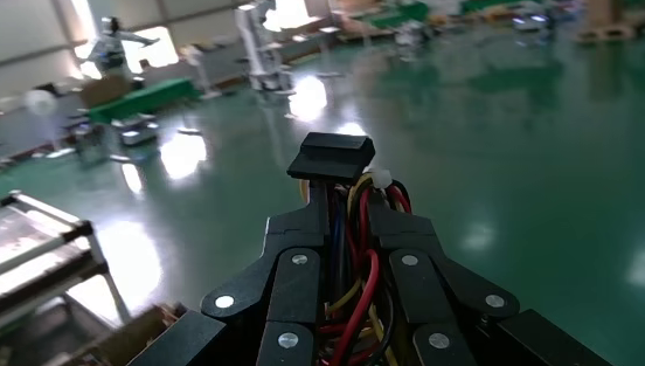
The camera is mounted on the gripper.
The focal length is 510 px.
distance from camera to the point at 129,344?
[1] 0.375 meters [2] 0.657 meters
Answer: [2]
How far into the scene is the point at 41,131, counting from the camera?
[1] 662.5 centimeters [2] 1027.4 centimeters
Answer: [1]
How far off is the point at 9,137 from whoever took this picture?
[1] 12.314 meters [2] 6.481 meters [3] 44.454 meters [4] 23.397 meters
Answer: [2]
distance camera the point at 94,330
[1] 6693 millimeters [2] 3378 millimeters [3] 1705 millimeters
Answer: [3]
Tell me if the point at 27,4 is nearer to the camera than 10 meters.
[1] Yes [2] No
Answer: [1]
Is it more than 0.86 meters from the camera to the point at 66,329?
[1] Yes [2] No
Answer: [1]
